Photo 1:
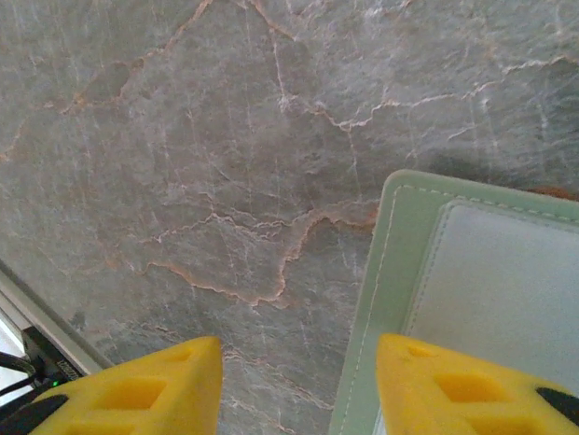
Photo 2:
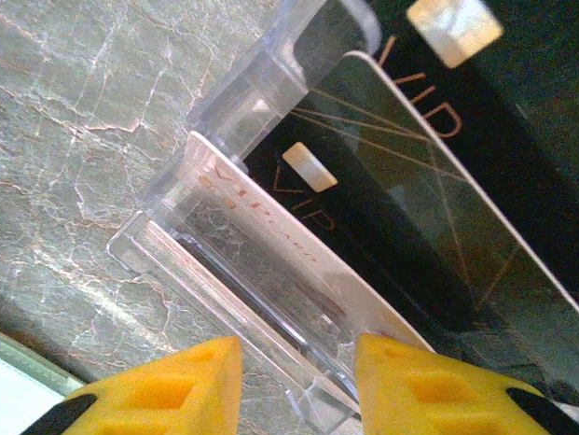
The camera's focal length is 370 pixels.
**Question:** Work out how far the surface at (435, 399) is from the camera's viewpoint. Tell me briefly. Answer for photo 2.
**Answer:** That's 3 inches.

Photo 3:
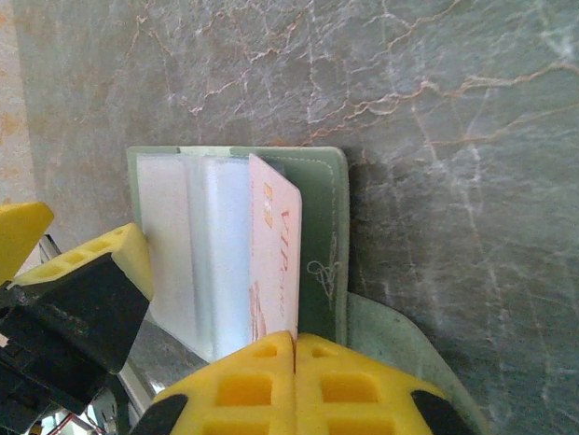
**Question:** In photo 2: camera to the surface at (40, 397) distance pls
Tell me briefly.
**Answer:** 6 inches, roughly.

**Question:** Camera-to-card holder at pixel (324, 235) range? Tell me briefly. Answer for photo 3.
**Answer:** The depth is 4 inches.

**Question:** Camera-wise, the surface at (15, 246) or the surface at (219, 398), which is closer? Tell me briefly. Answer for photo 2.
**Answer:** Pretty sure it's the surface at (219, 398).

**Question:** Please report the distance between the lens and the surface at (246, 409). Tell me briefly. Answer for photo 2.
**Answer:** 6 inches or so.

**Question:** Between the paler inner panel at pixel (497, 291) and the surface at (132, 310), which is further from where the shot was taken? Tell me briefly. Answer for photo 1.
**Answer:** The surface at (132, 310), I'd say.

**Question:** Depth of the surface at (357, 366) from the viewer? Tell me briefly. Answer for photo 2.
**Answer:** About 3 inches.

